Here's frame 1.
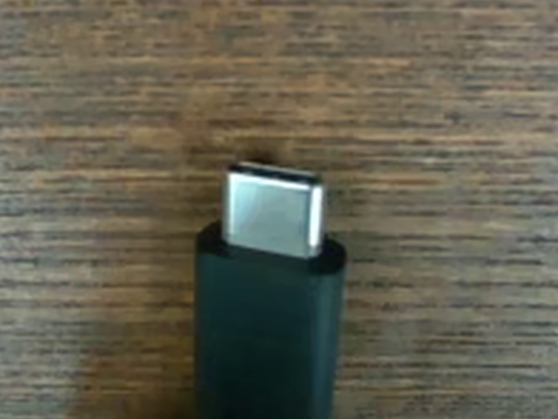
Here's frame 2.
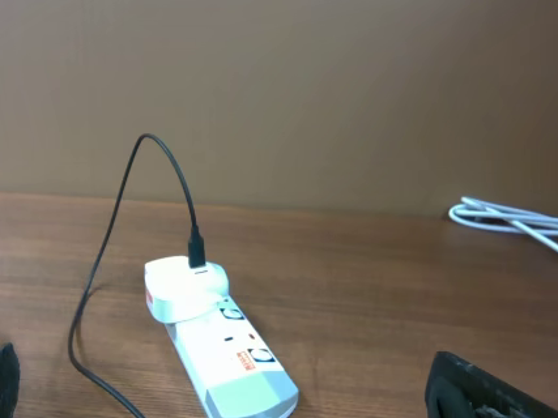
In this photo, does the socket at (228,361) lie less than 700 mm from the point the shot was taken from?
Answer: Yep.
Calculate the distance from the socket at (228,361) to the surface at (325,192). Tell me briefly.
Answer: 389 mm
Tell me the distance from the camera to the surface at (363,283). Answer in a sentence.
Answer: Its depth is about 482 mm.
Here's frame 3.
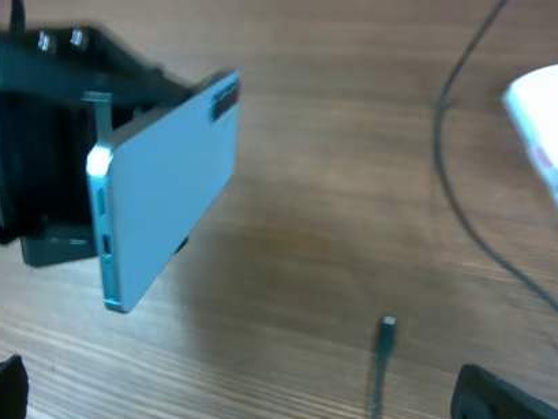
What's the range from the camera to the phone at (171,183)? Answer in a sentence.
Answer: That's 182 mm.
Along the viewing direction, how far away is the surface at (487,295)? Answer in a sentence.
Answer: It's about 378 mm away.
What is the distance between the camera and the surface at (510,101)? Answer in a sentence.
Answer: Its depth is about 420 mm.
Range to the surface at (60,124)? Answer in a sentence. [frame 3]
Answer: It's roughly 219 mm from the lens.
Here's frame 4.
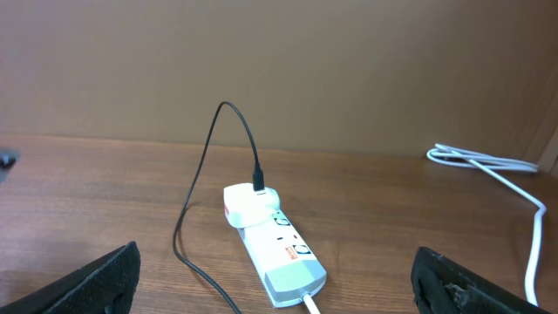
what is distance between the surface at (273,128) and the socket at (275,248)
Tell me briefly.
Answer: 356 mm
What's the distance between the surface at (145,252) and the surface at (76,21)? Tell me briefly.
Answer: About 501 mm.
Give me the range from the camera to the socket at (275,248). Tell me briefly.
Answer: About 324 mm.
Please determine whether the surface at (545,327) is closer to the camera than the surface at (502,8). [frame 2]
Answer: Yep.
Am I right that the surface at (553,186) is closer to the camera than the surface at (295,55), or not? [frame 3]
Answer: Yep.
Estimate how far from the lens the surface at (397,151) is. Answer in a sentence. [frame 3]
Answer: It's roughly 430 mm from the lens.
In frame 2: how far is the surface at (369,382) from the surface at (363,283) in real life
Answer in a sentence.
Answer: That's roughly 146 mm.
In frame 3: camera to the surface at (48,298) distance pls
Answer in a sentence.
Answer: It's roughly 436 mm from the lens.
